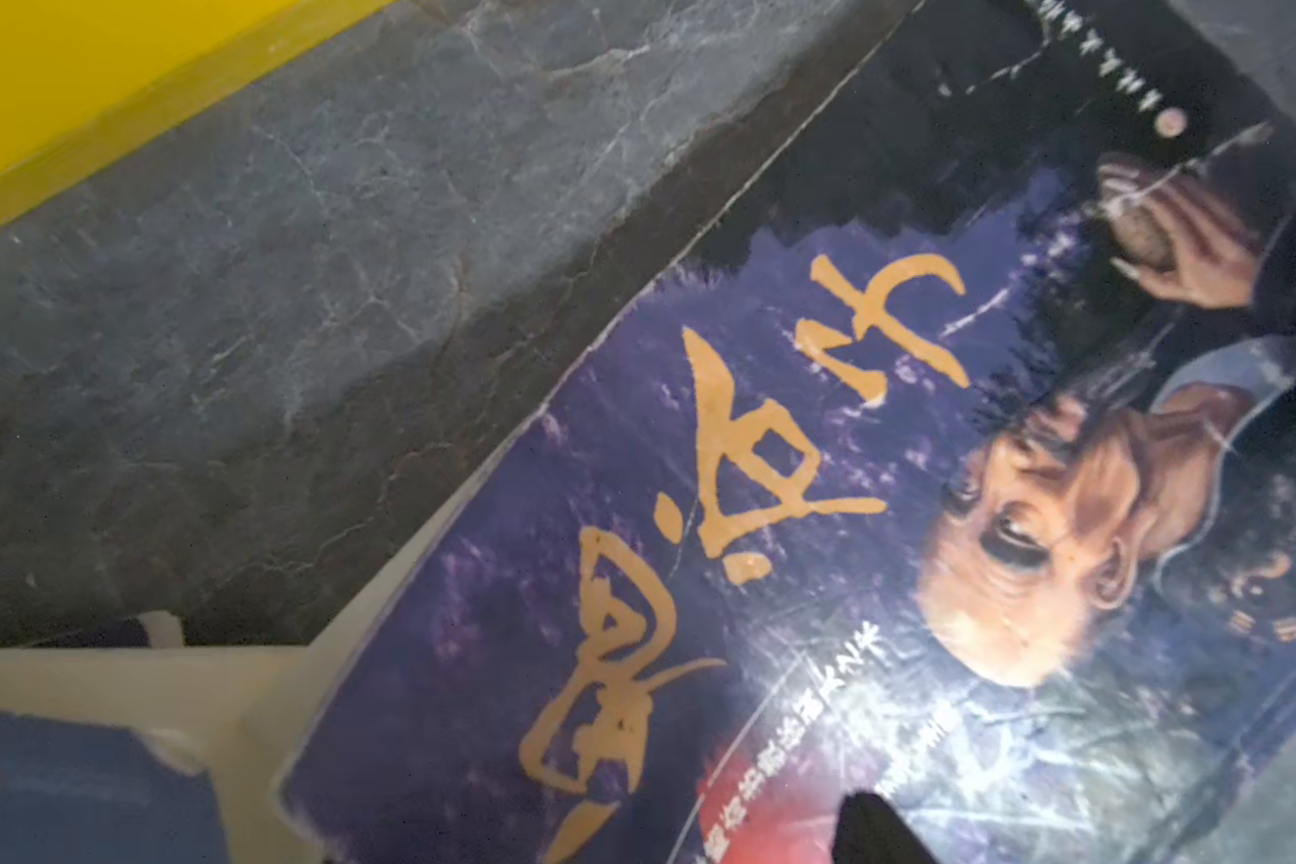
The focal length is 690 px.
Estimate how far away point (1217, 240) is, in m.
0.133
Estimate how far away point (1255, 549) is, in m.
0.131
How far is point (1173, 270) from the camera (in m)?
0.133
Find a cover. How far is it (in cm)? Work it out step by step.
Location: (946, 521)
Opposite edges: (621, 315), (1202, 831)
Apparent size = sqrt((1202 - 621)^2 + (831 - 315)^2) = 777 px
True size: about 14.2 cm
Distance from the camera = focal length * true size / apparent size = 690 * 14.2 / 777 = 12.6 cm
